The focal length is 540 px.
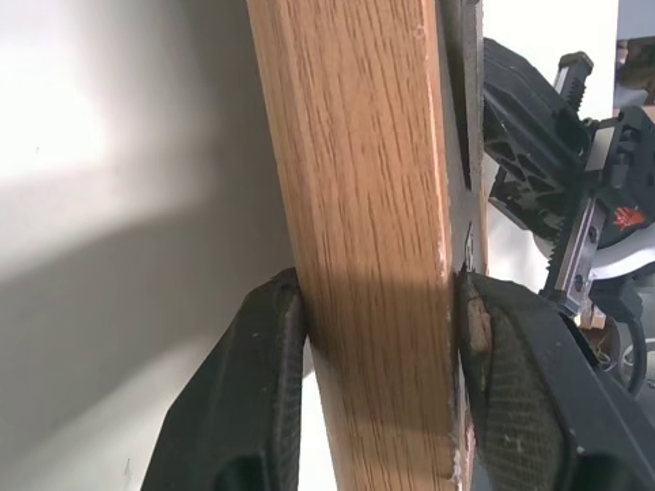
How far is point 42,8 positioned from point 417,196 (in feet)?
0.207

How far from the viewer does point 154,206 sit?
0.101 meters

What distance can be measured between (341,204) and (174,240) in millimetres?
42

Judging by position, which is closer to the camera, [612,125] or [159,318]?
[159,318]

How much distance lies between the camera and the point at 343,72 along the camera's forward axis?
74 mm

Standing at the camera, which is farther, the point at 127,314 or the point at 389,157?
the point at 127,314

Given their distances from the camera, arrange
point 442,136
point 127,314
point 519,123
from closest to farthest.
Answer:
point 442,136
point 127,314
point 519,123

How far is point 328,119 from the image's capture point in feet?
0.250

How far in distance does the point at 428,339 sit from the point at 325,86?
0.135 ft

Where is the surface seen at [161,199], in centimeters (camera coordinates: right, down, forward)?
(-3.2, -0.9, 10.2)

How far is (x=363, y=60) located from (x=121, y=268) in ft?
0.184

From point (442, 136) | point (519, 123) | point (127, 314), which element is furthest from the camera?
point (519, 123)

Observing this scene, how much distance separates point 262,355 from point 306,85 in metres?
0.038

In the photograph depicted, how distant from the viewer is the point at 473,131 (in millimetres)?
102

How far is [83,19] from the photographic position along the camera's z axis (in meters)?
0.086

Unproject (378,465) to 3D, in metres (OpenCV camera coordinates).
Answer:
(0.009, 0.039, 0.096)

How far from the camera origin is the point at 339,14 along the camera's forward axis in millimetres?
72

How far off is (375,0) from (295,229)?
0.112ft

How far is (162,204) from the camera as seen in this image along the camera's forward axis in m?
0.103

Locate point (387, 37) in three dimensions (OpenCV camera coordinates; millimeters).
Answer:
(8, -28, 72)

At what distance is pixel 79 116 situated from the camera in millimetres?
87

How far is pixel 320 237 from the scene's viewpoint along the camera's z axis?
8.1cm

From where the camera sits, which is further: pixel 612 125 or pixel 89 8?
pixel 612 125
